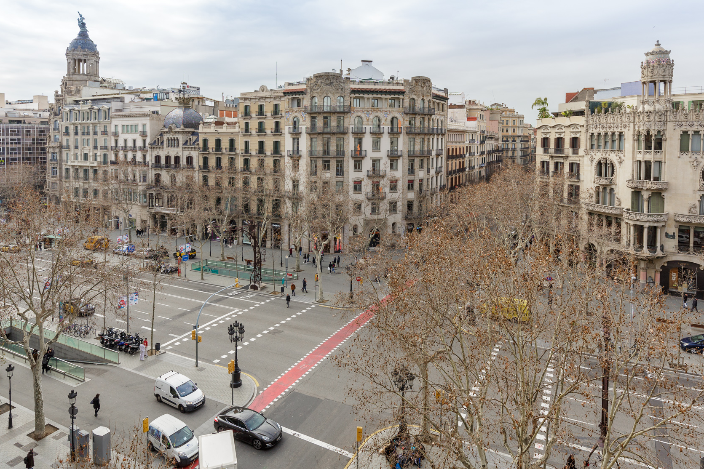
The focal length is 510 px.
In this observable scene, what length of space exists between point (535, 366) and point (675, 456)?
40.5 ft

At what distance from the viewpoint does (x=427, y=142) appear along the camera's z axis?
69697mm

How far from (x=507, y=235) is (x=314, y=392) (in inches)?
901

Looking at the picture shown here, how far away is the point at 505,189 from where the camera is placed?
5151 centimetres

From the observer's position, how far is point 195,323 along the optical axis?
40.2 metres

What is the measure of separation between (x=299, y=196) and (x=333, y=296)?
733 inches

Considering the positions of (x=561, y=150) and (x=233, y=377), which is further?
(x=561, y=150)

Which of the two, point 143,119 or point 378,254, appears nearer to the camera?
point 378,254

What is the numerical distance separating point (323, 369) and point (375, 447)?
1328cm

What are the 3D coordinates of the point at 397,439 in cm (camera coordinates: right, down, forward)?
(191, 854, 2116)

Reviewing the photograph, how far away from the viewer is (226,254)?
2519 inches

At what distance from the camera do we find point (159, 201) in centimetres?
7681

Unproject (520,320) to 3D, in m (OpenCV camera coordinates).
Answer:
(4.82, 2.47, 14.72)

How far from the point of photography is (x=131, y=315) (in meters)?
42.0

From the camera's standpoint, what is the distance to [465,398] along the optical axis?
15.2 m

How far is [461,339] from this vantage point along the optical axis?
16.2m

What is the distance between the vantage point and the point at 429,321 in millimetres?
20211

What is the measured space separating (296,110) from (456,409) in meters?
56.6

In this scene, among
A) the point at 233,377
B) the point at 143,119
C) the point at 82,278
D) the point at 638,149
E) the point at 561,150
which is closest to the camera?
the point at 233,377

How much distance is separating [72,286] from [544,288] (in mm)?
29239

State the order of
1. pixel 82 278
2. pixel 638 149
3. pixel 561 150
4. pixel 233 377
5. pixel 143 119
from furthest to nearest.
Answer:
pixel 143 119 → pixel 561 150 → pixel 638 149 → pixel 82 278 → pixel 233 377

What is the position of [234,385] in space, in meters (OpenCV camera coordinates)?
(-6.58, 8.45, 28.42)

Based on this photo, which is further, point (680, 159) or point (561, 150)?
point (561, 150)
